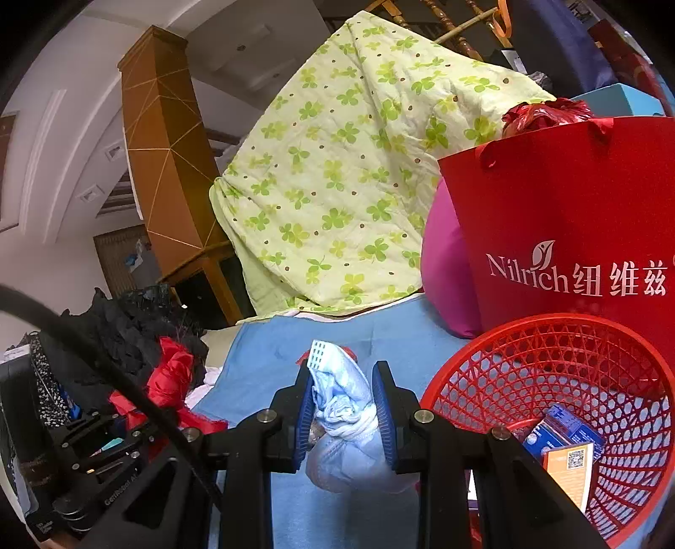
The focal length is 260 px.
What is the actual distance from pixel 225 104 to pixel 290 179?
266.2cm

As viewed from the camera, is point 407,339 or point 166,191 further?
point 166,191

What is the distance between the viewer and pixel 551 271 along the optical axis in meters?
0.209

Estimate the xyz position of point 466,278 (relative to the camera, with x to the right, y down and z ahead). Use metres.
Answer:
(0.226, -0.034, 0.427)

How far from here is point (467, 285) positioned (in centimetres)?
43.1

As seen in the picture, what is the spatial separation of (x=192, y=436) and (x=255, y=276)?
1.263 m

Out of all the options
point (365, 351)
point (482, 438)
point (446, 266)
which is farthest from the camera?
point (365, 351)

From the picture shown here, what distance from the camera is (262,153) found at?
1.093m

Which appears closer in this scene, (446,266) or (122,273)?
(446,266)

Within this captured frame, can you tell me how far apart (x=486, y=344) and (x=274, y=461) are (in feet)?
0.751

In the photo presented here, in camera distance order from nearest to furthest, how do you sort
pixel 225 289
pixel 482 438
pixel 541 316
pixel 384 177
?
pixel 482 438 → pixel 541 316 → pixel 384 177 → pixel 225 289

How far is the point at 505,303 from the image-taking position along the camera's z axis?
310 mm

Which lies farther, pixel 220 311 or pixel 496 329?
pixel 220 311

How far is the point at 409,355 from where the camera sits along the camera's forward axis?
50.9cm

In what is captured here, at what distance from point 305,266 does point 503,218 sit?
88.8 centimetres

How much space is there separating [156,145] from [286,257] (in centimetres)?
100.3

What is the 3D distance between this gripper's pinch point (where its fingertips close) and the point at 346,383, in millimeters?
19

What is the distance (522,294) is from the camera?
269 millimetres

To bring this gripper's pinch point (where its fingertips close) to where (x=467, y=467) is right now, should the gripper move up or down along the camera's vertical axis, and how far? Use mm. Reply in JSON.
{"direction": "down", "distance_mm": 17}

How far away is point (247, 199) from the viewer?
1.155 meters

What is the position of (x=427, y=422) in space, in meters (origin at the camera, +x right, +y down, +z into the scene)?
(0.028, 0.040, 0.072)

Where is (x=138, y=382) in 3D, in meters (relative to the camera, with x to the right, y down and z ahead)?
(-0.653, 0.275, 0.608)

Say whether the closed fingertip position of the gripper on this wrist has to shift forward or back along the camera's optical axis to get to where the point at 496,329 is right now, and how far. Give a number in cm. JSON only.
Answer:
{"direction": "forward", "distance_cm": 9.9}

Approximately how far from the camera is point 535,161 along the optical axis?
162 mm

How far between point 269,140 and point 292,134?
5.08 inches

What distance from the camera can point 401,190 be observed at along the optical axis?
94.1 centimetres

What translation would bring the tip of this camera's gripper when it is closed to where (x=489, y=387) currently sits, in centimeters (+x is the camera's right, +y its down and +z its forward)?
(16.1, 6.2, 10.8)
